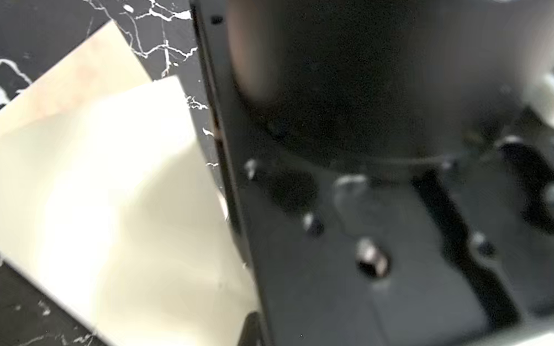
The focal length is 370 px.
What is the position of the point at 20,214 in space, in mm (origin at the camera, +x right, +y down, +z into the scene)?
(-96, 14, 140)

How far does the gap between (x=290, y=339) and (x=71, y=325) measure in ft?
0.450

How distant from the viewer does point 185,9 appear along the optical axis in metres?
0.229

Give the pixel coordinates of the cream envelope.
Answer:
(98, 206)

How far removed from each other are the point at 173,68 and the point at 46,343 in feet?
0.455

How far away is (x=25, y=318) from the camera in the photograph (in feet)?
0.466

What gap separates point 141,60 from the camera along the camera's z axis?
194 millimetres

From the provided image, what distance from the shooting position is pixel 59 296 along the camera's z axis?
0.504 ft

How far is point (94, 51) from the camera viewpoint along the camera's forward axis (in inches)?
6.59

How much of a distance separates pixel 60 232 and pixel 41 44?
7.2 centimetres

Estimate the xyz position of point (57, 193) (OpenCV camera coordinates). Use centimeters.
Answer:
(-9.0, 0.7, 15.2)

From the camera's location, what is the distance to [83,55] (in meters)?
0.161

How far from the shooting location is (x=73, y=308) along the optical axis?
0.522ft

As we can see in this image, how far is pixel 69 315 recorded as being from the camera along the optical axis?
15.8cm
